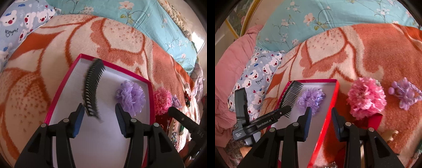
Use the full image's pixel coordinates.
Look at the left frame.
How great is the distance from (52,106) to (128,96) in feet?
0.454

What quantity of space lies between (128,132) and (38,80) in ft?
0.630

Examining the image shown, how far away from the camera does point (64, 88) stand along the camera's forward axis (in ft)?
0.477

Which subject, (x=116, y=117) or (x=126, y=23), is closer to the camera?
(x=116, y=117)

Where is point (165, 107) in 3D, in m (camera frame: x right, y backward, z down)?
(0.203, -0.175, 0.069)

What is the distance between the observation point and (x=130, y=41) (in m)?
0.289

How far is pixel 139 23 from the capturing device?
0.884 ft

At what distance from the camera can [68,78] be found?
0.155 metres

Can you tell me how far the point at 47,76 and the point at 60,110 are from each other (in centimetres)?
8.6

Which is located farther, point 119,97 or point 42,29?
point 42,29

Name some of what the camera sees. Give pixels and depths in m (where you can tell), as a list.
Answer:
- box (62,88): 0.132 m
- comb (93,88)

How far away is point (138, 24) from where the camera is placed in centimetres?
27.7

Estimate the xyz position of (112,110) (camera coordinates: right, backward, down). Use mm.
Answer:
(27, -155, 52)

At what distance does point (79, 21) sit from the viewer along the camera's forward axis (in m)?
0.250

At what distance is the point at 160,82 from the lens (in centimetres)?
26.5

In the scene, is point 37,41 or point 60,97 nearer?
point 60,97

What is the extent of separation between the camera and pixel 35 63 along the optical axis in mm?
157

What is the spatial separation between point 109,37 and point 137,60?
0.137 metres
